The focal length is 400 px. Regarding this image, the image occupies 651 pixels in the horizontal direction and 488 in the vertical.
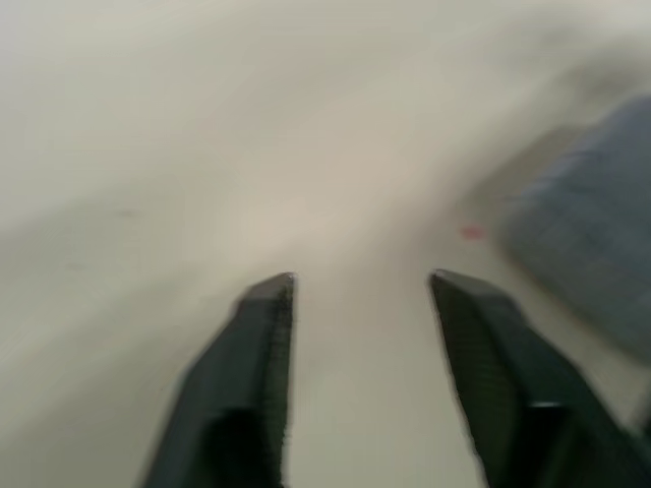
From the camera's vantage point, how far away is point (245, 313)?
0.242 ft

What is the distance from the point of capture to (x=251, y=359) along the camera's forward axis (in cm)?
6.2

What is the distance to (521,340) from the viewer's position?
0.215 feet

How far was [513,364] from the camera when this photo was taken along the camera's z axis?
6.1 centimetres

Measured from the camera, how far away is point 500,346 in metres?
0.065

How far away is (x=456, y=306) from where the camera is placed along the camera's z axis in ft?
0.274

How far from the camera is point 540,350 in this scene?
0.209 feet
